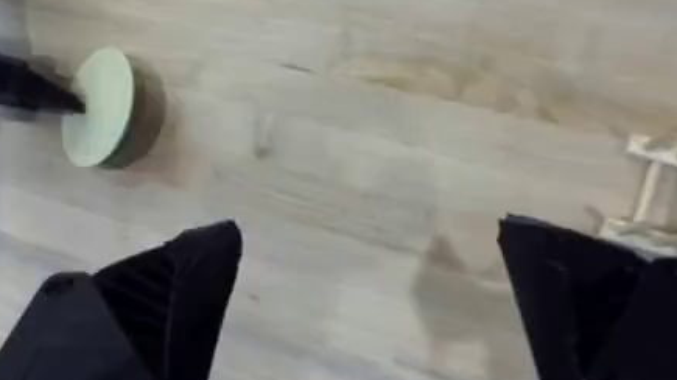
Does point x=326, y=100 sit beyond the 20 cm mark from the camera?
yes
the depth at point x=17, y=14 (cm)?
61.5
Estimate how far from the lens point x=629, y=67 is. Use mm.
446
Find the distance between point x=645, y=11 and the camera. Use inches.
17.6
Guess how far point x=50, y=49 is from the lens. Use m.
0.599
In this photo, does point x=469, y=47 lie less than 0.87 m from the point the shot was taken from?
yes
